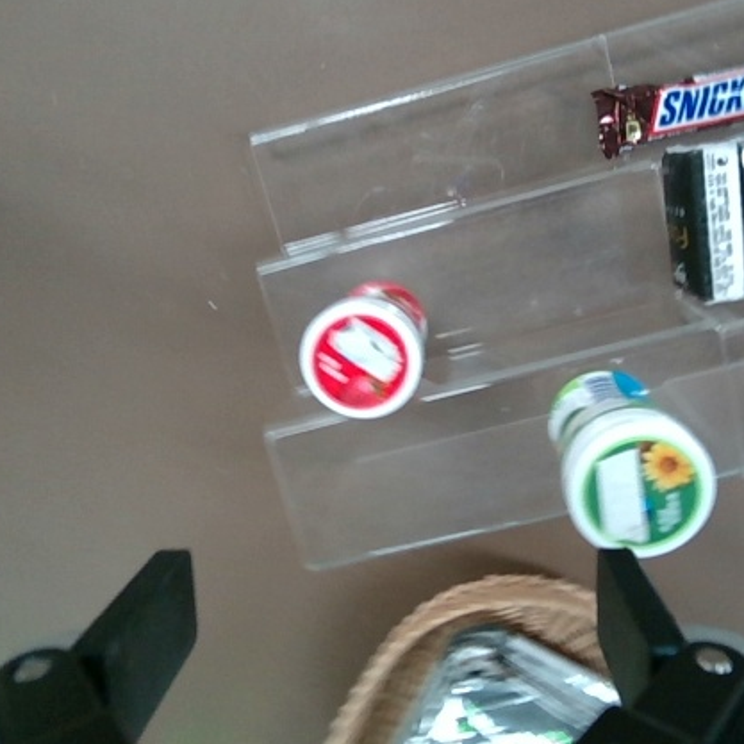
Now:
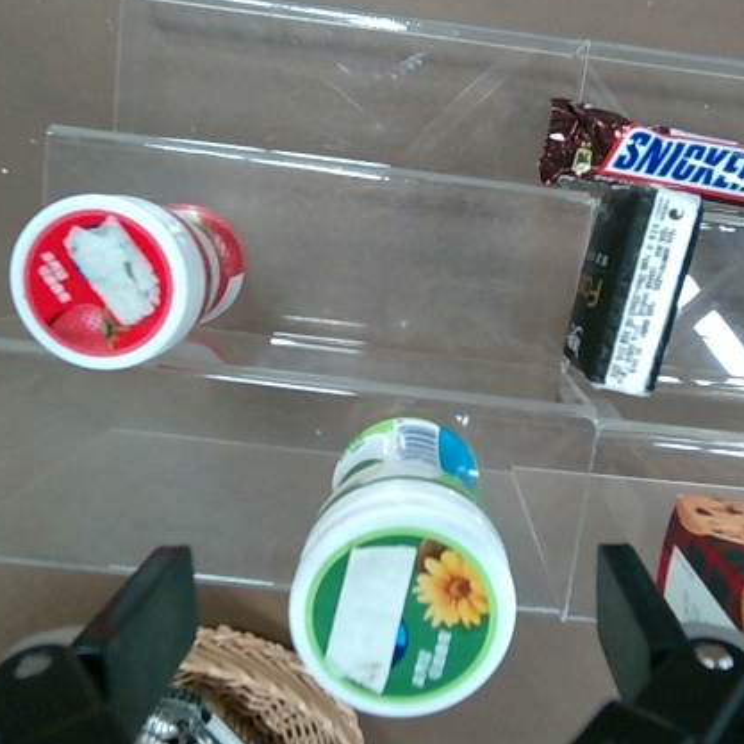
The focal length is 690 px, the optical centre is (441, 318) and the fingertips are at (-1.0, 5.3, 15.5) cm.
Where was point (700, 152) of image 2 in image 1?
[724, 87]
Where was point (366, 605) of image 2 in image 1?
[617, 493]
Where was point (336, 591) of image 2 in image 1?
[597, 491]
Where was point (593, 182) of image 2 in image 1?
[648, 145]
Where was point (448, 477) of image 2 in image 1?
[633, 401]
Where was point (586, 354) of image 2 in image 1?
[693, 283]
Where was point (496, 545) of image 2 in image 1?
[682, 430]
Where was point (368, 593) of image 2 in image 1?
[616, 485]
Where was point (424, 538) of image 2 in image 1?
[636, 442]
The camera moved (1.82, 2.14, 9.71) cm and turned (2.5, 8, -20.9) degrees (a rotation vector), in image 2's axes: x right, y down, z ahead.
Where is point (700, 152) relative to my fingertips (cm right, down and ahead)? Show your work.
Match in image 1: (724, 87)
Lens distortion: small
With the camera's turn undone = (724, 87) rotated by (-2.5, -8, 20.9) degrees = (670, 222)
Shift in y = 222 − 152 = 70 px
Pixels from centre = 222 − 318 = -96 px
Depth = (focal length × move down − pixels from centre × move ahead) / shift = (690 × 2.14 − (-96) × 9.71) / 70 = (1476.6 − (-932.16)) / 70 = 2408.76 / 70 = 34.4 cm
Right of the camera = (x − centre x) × depth / focal length = (700 − 441) × 34.4 / 690 = 12.9 cm
Down from the camera = (y − centre y) × depth / focal length = (152 − 318) × 34.4 / 690 = -8.3 cm
Offset = (right, down, depth) − fingertips = (12.9, -8.3, 34.4) − (-1.0, 5.3, 15.5) = (13.9, -13.6, 18.9) cm
Is that point where the fingertips would close? no
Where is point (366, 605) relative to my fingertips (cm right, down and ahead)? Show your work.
Match in image 1: (617, 493)
Lens distortion: small
With the camera's turn undone = (617, 493) rotated by (-2.5, -8, 20.9) degrees = (443, 555)
Shift in x = 443 − 366 = 77 px
Pixels from centre = 443 − 441 = 2 px
Depth = (focal length × move right − pixels from centre × move ahead) / shift = (690 × 1.82 − 2 × 9.71) / 77 = (1255.8 − 19.42) / 77 = 1236.38 / 77 = 16.1 cm
Right of the camera = (x − centre x) × depth / focal length = (366 − 441) × 16.1 / 690 = -1.8 cm
Down from the camera = (y − centre y) × depth / focal length = (605 − 318) × 16.1 / 690 = 6.7 cm
Offset = (right, down, depth) − fingertips = (-1.8, 6.7, 16.1) − (-1.0, 5.3, 15.5) = (-0.8, 1.4, 0.6) cm
Is that point where the fingertips would close? maybe
